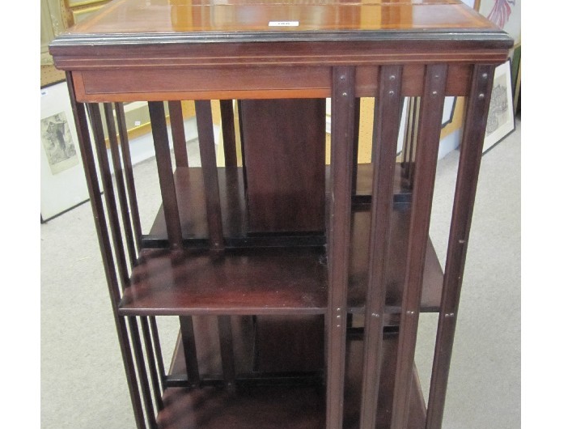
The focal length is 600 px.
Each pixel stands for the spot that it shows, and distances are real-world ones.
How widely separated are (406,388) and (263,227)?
42cm

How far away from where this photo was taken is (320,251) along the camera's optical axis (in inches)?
46.0

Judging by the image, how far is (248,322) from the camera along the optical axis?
1529 mm

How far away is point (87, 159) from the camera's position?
0.95 meters

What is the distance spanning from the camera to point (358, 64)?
851mm

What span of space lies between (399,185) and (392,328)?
0.36 meters

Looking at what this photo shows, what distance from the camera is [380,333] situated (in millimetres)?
1039

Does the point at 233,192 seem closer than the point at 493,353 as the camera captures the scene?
Yes

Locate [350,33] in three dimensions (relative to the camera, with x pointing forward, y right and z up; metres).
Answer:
(0.84, 0.09, 0.25)

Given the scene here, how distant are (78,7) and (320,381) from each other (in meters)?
2.02

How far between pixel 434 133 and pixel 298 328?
0.76m

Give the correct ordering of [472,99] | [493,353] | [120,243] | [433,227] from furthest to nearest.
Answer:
[433,227] > [493,353] > [120,243] > [472,99]

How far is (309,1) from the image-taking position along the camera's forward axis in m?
1.08

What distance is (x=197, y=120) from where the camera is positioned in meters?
1.13

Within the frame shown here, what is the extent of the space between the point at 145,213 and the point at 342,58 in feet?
6.07

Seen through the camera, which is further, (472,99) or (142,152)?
(142,152)

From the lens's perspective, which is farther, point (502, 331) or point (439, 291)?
point (502, 331)

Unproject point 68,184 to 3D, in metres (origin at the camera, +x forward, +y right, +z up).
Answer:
(2.61, -0.95, 0.13)

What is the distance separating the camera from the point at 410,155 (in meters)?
1.38

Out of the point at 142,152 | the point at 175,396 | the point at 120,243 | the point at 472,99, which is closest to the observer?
the point at 472,99

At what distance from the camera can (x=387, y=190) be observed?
931 millimetres

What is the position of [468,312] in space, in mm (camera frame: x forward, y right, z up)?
(1991, 609, -328)

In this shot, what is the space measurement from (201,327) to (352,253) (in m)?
0.54
